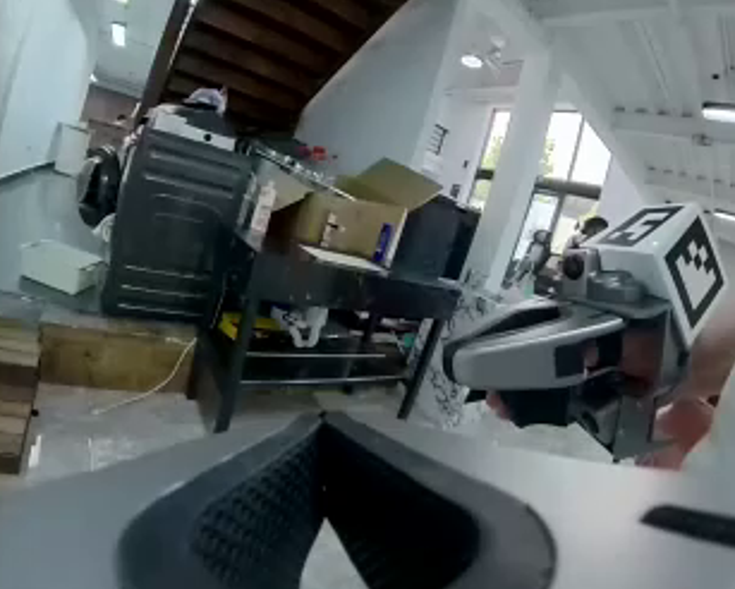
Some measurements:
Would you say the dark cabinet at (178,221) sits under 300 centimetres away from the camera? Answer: Yes
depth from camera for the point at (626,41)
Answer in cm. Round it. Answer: 207 centimetres
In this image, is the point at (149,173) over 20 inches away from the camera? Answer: Yes
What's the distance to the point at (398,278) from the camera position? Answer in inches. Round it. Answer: 57 inches
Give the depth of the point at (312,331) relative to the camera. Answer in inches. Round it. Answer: 67 inches
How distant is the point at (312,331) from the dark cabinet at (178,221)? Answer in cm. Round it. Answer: 80 centimetres
